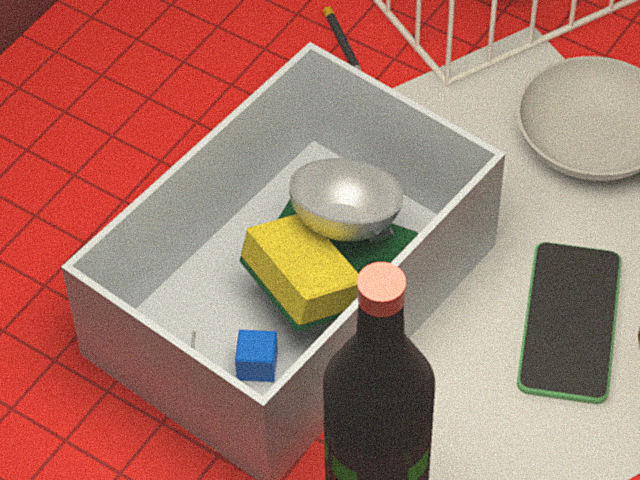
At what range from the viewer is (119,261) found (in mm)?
1353

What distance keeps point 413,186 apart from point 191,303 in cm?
21.7

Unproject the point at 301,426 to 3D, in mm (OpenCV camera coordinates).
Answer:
(-14, 142, 1300)

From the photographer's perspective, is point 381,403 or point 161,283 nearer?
point 381,403

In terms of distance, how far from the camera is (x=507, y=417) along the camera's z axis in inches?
53.13

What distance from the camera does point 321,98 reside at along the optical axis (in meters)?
1.472

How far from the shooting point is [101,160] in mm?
1519

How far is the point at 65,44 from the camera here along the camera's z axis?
1.607 m

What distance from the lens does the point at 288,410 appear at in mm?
1262

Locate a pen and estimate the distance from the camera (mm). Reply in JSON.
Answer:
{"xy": [341, 38], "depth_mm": 1595}

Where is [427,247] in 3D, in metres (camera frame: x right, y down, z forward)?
(0.083, 0.006, 1.324)

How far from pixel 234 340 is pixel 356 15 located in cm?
38.9

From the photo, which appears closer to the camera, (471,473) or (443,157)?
(471,473)

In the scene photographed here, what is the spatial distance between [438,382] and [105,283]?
0.277 metres

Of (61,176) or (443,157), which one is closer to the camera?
(443,157)

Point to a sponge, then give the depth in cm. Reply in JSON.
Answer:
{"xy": [299, 271], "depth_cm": 133.6}

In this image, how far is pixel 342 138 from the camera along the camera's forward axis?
149.1 cm

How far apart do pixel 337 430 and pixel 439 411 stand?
0.718 ft

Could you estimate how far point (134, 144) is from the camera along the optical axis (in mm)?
1530
